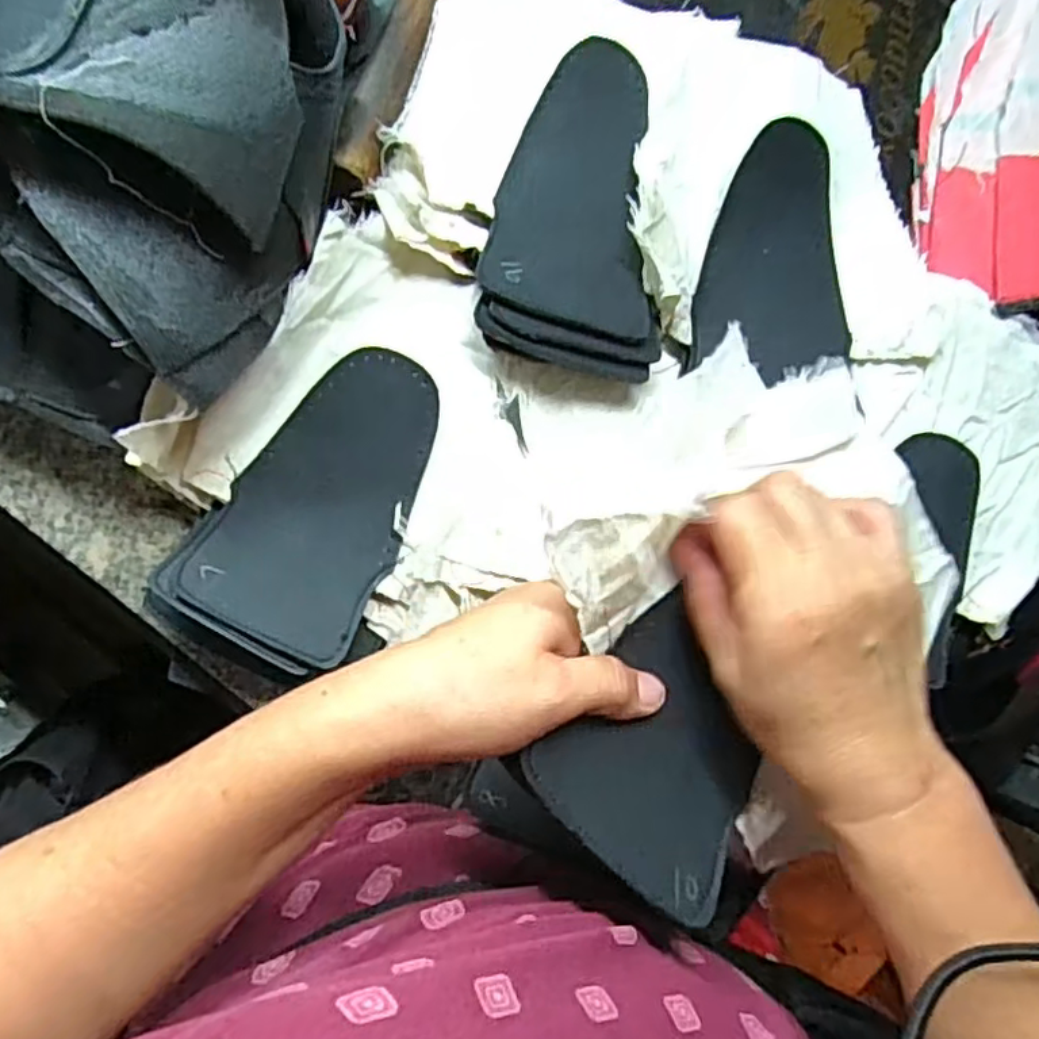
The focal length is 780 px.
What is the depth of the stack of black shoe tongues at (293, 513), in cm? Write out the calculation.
Opposite edges: (431, 378), (204, 643)
Real size ~ 17.0 cm
Size in pixels = sqrt((431 - 204)**2 + (643 - 378)**2) = 349 px
Distance = focal length * real size / size in pixels = 780 * 17.0 / 349 = 38.0 cm
